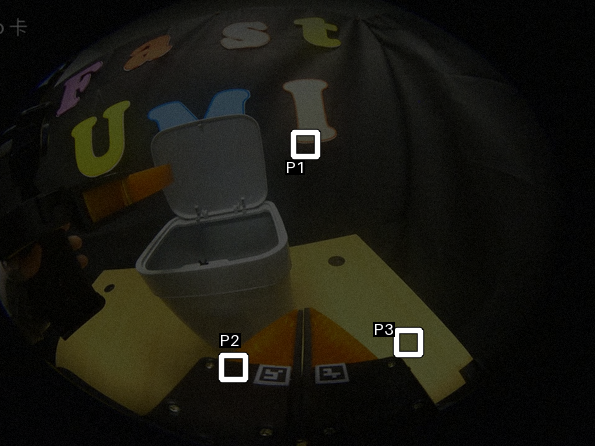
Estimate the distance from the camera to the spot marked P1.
Its depth is about 636 mm.
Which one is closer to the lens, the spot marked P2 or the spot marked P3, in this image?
Should be the spot marked P2.
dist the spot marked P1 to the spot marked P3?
Somewhere around 710 mm.
